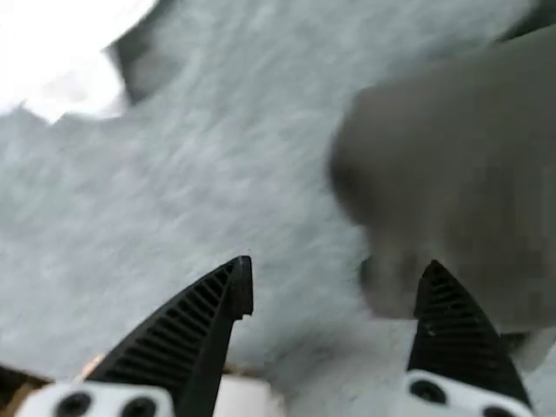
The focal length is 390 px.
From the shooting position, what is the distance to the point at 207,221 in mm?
202

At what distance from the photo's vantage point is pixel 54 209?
0.20m

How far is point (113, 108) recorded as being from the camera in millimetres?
163

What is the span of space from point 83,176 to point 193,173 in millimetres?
52

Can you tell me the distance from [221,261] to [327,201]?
66mm

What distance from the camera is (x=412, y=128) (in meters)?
0.18

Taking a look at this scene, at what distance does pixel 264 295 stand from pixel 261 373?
66 millimetres

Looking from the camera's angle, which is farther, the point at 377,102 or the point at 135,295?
the point at 135,295

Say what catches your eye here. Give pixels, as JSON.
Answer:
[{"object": "olive shirt", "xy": [460, 175]}]

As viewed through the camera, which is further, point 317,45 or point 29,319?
point 29,319

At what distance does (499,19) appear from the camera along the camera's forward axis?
159mm

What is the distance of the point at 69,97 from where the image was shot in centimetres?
15.0

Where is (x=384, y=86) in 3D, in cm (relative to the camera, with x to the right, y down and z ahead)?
(4.9, -4.9, 16.7)

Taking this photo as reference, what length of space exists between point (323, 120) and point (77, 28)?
10.2 cm

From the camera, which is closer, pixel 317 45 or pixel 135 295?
pixel 317 45

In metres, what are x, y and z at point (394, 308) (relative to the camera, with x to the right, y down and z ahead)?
(0.073, 0.061, 0.228)

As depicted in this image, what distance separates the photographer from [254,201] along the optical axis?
19.6cm

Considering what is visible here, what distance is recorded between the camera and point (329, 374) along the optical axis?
0.26 meters
